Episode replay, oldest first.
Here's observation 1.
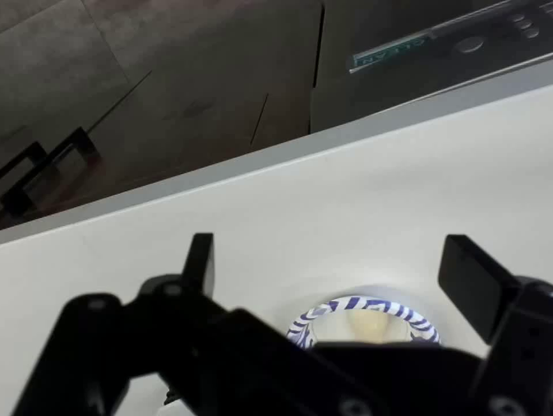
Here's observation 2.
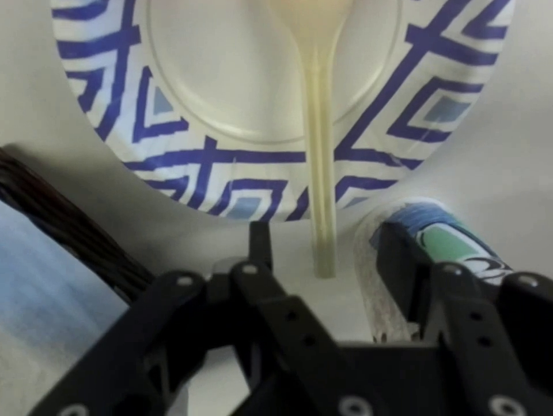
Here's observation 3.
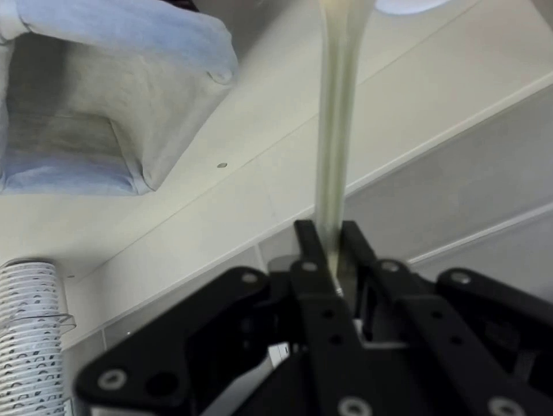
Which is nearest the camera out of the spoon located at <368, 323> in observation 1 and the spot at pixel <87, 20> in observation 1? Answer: The spoon located at <368, 323> in observation 1 is in front.
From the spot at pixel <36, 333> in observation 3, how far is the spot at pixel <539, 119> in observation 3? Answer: Just about 68.9 cm.
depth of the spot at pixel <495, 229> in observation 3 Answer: 41.3 cm or so.
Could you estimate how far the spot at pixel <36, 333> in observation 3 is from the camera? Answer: Its depth is about 61.4 cm.
